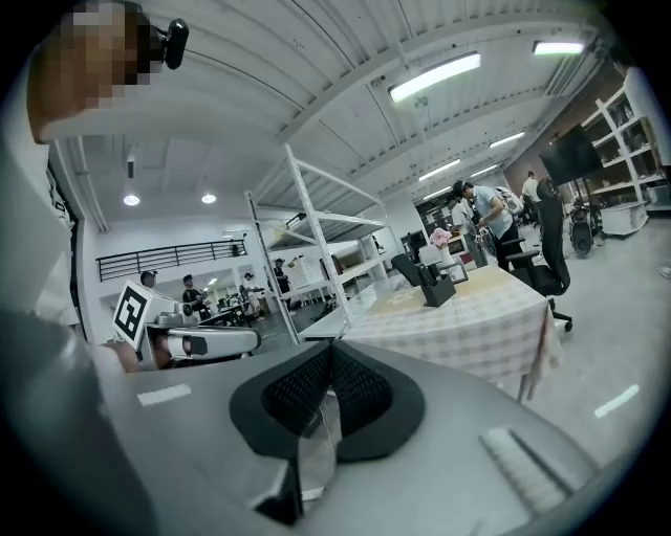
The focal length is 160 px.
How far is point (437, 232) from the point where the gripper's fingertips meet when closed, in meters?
1.000

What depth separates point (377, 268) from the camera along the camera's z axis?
2.740m

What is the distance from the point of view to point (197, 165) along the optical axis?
5.280 ft

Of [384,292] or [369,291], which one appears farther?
[369,291]

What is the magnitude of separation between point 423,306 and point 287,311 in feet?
3.193

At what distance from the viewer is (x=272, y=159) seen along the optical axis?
6.933ft

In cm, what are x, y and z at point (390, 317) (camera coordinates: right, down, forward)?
(28.4, 26.8, 73.1)

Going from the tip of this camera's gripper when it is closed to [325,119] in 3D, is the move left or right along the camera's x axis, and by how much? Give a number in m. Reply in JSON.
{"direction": "left", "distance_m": 0.085}

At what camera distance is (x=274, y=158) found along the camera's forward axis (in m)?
2.112

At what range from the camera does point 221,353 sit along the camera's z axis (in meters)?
0.143

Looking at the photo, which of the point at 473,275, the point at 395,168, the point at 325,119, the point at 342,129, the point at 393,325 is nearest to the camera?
the point at 393,325

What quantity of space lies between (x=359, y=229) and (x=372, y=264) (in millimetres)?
757

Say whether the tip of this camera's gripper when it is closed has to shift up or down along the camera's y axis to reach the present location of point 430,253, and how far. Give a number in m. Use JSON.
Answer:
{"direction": "up", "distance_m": 0.181}

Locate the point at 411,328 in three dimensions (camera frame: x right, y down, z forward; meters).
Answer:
(0.307, 0.253, 0.555)

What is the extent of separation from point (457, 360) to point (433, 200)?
213.50 inches

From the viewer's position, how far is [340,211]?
233.9cm

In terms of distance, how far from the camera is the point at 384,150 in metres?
2.701

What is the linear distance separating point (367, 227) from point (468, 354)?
1775 millimetres

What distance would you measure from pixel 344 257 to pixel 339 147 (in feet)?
6.201

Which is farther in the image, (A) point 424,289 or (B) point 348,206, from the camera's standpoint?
(B) point 348,206

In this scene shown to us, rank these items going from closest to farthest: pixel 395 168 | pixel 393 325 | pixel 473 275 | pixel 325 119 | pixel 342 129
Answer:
1. pixel 393 325
2. pixel 473 275
3. pixel 325 119
4. pixel 342 129
5. pixel 395 168

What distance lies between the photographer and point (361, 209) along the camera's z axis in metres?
2.575

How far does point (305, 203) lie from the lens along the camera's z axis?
35.76 inches

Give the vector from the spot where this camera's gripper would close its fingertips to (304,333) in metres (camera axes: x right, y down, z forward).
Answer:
(-0.219, 0.517, 1.106)

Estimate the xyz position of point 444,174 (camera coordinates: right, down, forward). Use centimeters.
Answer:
(349.0, -279.2, 399.2)

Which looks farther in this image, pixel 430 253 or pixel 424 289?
pixel 430 253

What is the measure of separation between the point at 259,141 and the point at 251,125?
30.0cm
